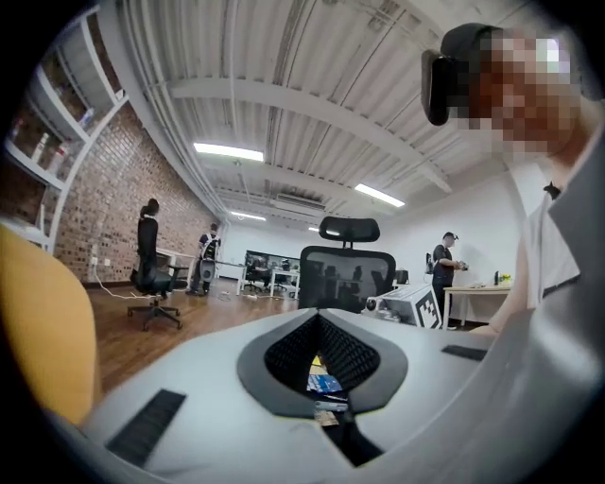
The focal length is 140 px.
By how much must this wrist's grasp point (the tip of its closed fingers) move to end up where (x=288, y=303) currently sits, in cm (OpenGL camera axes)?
(-61.4, -152.7, -309.2)

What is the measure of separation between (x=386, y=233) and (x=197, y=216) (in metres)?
5.62

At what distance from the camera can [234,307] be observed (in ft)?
7.07

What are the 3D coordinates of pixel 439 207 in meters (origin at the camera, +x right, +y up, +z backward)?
(2.963, 0.716, -2.748)

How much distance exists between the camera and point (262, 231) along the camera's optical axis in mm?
4716

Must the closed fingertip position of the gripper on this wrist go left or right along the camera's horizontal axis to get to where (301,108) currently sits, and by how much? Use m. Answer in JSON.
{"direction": "left", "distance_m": 0.171}

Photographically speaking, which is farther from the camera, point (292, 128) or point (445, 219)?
point (445, 219)

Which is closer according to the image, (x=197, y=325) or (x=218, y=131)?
(x=197, y=325)

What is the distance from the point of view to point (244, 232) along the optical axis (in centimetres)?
451.6

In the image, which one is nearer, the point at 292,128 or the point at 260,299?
the point at 292,128

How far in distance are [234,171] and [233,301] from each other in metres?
2.69

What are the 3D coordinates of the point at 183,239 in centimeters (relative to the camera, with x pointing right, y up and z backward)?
(-326.8, -5.2, -287.2)

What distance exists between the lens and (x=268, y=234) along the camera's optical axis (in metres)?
4.78

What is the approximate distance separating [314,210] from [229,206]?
2.83 metres

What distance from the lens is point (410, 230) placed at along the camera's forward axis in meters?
3.44

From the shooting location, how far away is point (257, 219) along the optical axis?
185.77 inches

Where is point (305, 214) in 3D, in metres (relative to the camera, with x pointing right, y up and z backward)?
(-0.286, 0.793, -4.782)

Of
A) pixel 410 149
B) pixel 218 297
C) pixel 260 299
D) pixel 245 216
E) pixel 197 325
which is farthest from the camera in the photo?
pixel 245 216

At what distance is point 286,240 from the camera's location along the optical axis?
4946 mm

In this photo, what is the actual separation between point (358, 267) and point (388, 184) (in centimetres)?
316.7

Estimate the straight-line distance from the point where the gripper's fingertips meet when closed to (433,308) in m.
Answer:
0.17

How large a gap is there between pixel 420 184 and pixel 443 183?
2.026 feet

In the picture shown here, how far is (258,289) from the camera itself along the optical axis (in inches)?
164.31

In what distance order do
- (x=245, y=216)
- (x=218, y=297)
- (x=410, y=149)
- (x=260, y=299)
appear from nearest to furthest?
(x=410, y=149) < (x=218, y=297) < (x=260, y=299) < (x=245, y=216)

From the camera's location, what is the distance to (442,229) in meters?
2.61

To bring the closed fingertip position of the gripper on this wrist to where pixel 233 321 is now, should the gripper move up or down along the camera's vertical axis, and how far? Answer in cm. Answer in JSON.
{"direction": "down", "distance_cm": 106.1}

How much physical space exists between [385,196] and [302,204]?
2.27m
